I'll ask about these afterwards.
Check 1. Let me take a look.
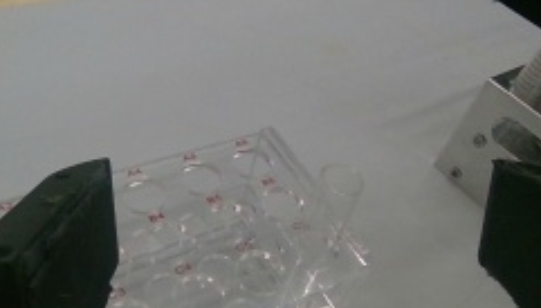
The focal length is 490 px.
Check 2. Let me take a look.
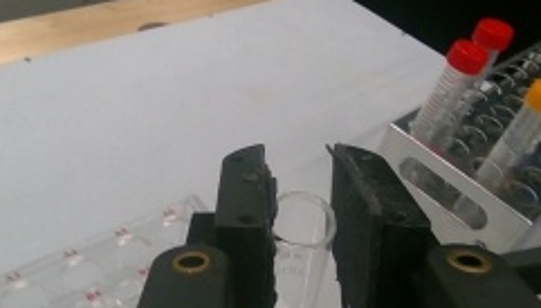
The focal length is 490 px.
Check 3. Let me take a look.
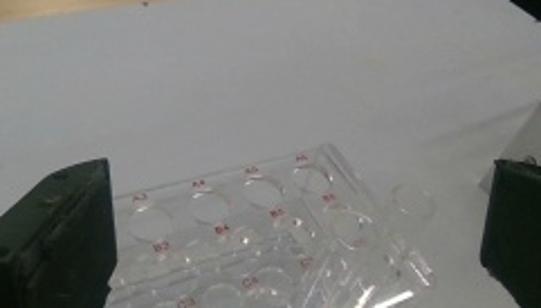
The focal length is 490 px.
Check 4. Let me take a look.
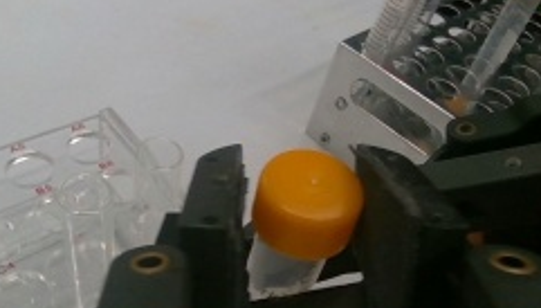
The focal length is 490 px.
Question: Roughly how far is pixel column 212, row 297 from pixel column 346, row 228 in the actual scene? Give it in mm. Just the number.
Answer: 32

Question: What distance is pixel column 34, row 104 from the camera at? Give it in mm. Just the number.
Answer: 296

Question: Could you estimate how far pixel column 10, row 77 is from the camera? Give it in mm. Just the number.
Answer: 308

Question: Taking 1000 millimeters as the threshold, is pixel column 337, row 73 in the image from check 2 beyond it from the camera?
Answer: No.

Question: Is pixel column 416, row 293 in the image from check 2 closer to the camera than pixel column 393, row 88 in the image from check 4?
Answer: Yes.

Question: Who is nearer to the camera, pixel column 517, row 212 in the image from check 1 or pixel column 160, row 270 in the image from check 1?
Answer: pixel column 517, row 212 in the image from check 1

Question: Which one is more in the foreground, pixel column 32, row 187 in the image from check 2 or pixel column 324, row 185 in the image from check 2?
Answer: pixel column 32, row 187 in the image from check 2

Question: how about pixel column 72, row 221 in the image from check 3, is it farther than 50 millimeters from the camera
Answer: Yes.

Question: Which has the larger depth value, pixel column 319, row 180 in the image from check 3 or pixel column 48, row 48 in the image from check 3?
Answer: pixel column 48, row 48 in the image from check 3

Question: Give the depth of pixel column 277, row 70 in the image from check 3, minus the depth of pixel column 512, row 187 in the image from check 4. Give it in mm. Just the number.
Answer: 257

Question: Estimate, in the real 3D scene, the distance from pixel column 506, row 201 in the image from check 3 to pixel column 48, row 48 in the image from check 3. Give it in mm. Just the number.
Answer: 338

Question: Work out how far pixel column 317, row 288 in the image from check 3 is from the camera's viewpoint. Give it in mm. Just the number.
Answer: 171

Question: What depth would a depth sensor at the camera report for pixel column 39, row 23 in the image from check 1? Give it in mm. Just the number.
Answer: 363

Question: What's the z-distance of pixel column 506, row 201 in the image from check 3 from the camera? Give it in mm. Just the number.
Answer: 96

